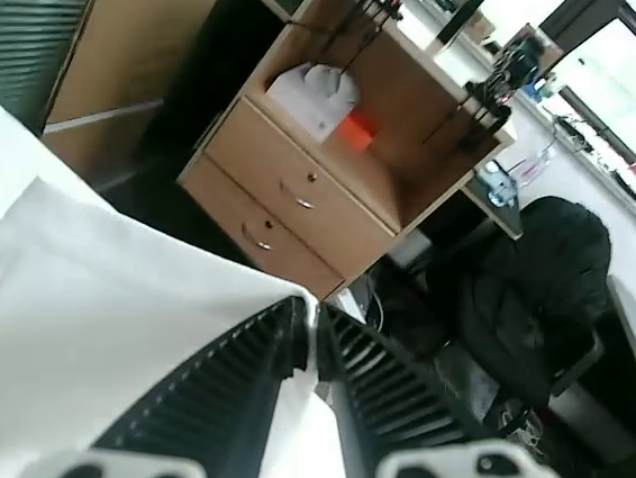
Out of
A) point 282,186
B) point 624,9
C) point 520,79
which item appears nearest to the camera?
point 520,79

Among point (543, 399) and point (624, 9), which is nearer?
point (543, 399)

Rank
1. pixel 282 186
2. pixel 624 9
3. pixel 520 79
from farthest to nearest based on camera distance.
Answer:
pixel 624 9
pixel 282 186
pixel 520 79

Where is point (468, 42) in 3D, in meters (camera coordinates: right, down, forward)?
(0.667, -0.874, 2.234)

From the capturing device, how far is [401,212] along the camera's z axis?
1568mm

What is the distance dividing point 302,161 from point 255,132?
17.5 cm

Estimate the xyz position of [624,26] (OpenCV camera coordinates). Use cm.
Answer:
(140.7, -97.7, 227.7)

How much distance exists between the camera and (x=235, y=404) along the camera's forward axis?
9.4 centimetres

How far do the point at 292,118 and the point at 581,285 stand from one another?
1.222 meters

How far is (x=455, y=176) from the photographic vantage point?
1.405 m

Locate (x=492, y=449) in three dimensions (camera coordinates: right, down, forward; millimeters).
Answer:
(27, 32, 77)

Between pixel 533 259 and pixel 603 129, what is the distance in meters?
1.013

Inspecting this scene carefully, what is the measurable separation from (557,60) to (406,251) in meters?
1.213

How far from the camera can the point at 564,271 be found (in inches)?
73.52

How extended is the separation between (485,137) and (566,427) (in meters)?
1.651

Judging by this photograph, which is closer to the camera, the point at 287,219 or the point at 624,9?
the point at 287,219

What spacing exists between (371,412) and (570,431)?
8.727 ft

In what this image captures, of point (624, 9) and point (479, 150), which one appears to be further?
point (624, 9)

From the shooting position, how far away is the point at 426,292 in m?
2.132

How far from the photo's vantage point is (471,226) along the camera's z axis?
1.990 metres

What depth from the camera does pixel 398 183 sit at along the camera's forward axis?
1.715 m

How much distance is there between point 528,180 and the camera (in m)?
2.480

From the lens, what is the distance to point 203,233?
1.810 m
